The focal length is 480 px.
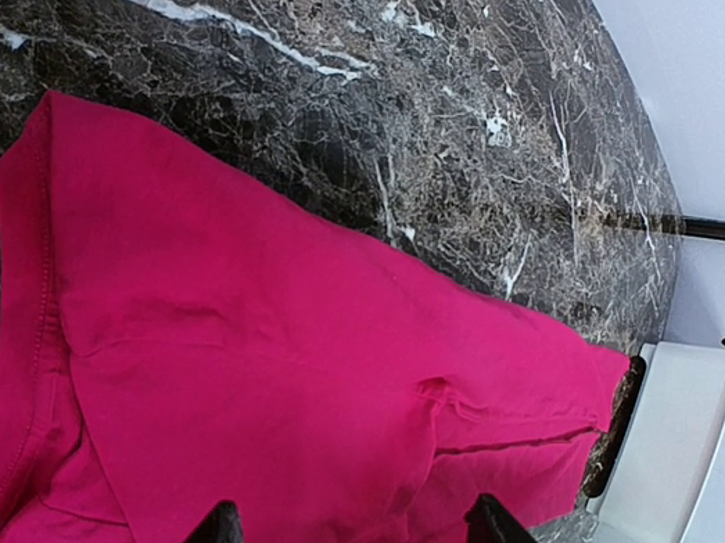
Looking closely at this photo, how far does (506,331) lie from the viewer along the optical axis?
31.2cm

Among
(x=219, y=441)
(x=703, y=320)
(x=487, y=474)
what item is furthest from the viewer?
(x=703, y=320)

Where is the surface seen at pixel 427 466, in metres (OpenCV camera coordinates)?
(0.042, 0.125, 0.287)

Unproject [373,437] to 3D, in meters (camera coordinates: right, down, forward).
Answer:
(0.007, 0.094, 0.259)

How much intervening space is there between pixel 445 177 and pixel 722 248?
88.3cm

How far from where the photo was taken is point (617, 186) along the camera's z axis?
49.1 cm

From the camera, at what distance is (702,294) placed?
2.684 feet

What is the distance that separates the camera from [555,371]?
38.7 centimetres

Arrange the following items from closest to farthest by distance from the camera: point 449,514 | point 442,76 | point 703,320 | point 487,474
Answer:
point 442,76 → point 449,514 → point 487,474 → point 703,320

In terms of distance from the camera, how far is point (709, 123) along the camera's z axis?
21.80 inches

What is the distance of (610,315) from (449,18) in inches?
16.34

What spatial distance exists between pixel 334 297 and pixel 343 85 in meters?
0.106

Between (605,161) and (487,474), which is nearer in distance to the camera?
(487,474)

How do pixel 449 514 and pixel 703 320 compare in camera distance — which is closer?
pixel 449 514

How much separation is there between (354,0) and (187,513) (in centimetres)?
26.4

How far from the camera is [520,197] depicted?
348 mm

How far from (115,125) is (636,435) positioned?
74.9 centimetres

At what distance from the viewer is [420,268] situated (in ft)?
0.804

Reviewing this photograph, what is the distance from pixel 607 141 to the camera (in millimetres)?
460

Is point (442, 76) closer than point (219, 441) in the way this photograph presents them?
No

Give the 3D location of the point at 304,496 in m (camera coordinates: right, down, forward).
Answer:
(-0.030, 0.119, 0.231)

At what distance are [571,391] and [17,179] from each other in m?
0.464

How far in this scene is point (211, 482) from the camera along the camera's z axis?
0.635 feet
